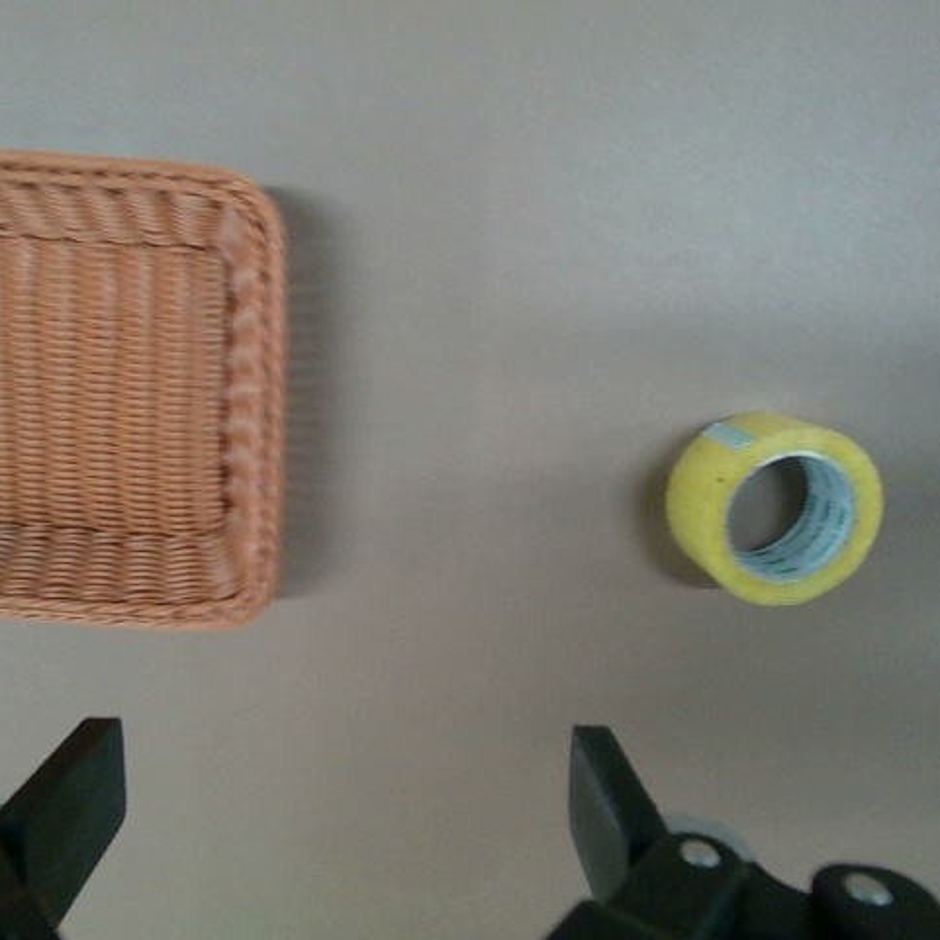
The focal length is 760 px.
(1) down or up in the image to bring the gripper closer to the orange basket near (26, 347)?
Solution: up
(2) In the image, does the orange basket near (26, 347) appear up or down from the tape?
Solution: up
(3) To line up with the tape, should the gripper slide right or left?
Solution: right
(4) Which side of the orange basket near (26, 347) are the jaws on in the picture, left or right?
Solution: right
